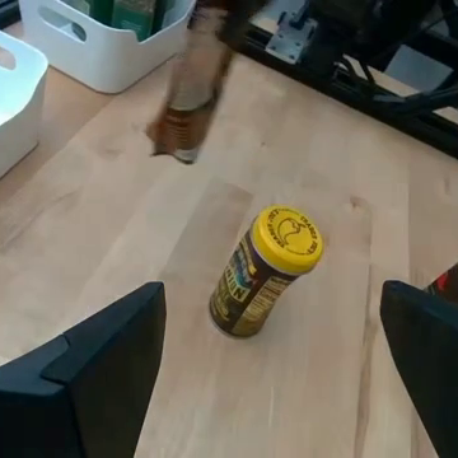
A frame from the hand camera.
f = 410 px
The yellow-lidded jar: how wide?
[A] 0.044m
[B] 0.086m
A
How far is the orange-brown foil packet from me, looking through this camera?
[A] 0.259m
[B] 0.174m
A
